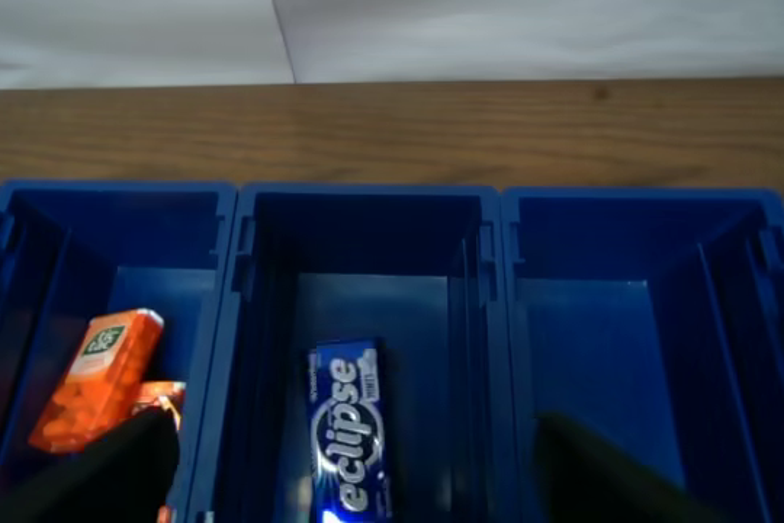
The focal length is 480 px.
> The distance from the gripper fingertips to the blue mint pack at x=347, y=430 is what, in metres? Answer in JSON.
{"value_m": 0.100}
